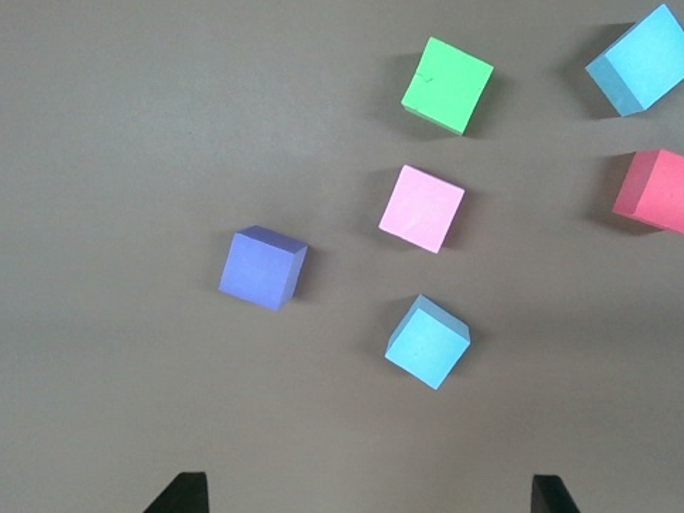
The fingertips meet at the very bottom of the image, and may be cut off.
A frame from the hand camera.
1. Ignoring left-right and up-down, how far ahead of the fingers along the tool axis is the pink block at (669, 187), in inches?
13.0in
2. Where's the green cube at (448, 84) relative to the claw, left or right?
Right
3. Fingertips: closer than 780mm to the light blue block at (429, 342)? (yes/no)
Yes
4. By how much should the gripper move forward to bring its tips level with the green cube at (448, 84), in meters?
0.326m
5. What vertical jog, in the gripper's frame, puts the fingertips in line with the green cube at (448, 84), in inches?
8.6in up
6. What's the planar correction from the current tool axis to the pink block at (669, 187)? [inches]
9.6in to the right, 5.2in up
